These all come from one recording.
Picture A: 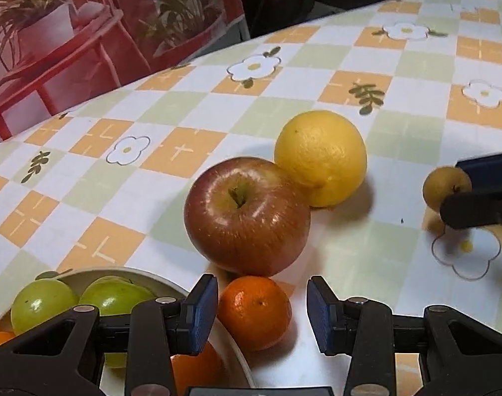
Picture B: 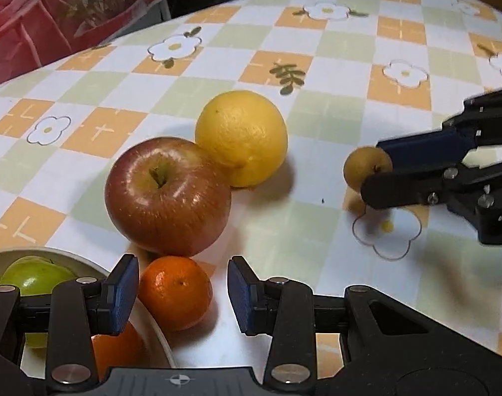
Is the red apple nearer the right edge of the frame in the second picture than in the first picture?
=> No
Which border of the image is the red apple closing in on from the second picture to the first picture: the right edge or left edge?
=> Right edge
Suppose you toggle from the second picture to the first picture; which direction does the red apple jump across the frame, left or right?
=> Right
